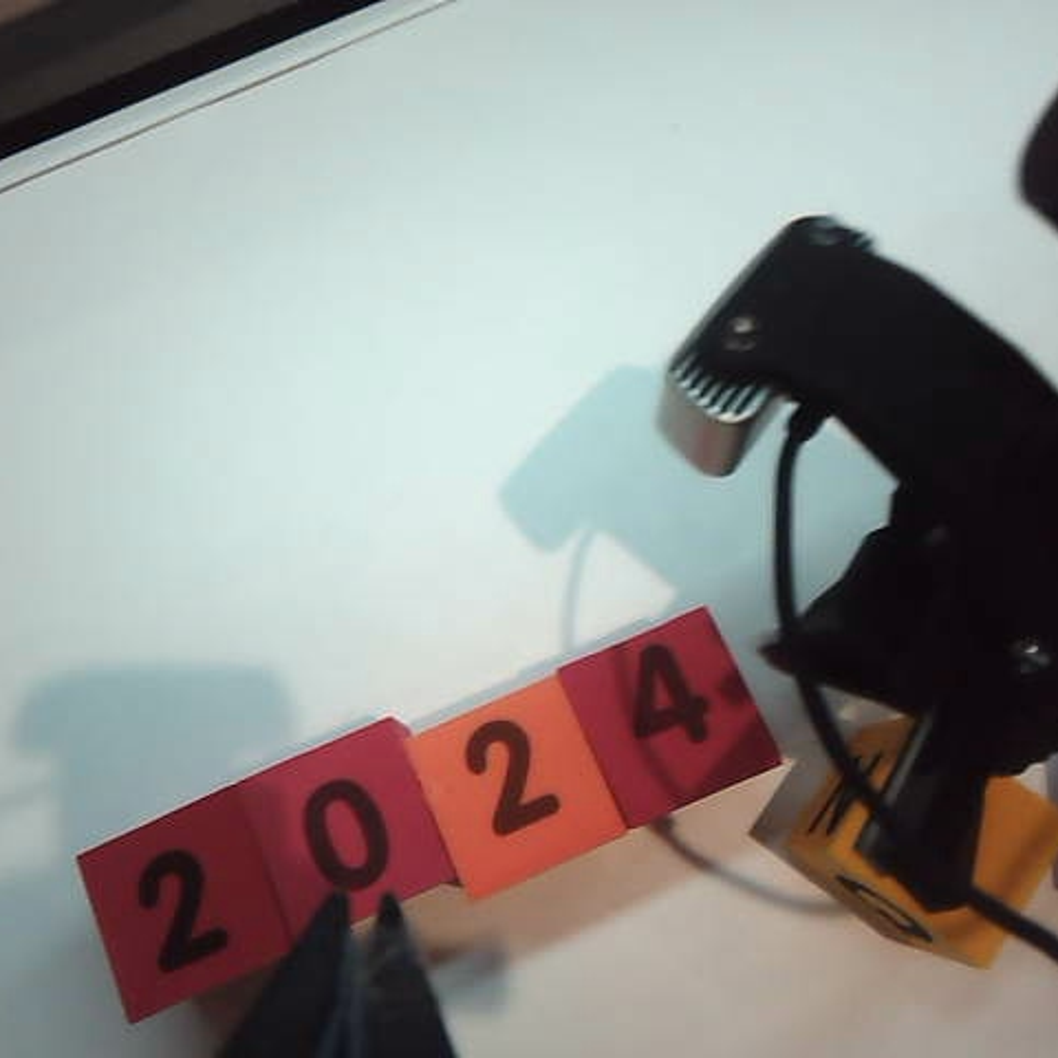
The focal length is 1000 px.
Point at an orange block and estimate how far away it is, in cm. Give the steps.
Pixel: (510, 772)
Edge pixels: (478, 707), (549, 867)
Apparent size = sqrt((549 - 478)^2 + (867 - 707)^2) = 175 px
Real size ≈ 4.9 cm
Depth = focal length * real size / apparent size = 1000 * 4.9 / 175 = 28.0 cm
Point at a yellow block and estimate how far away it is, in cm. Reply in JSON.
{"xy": [1023, 836], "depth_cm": 28.2}
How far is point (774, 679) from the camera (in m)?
0.35
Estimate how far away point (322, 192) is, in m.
0.41
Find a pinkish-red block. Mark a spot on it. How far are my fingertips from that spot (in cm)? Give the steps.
Where the fingertips would meet: at (359, 932), depth ≈ 9.5 cm
Pinkish-red block: at (671, 721), depth ≈ 29.7 cm
Forward = object depth - fingertip depth = 29.7 - 9.5 = 20.2 cm
Right of the fingertips ≈ 7.3 cm
Down from the fingertips ≈ 1.9 cm
Distance = sqrt(forward^2 + right^2 + down^2) = sqrt(20.2^2 + 7.3^2 + 1.9^2) = 21.6 cm
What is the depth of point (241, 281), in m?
0.40
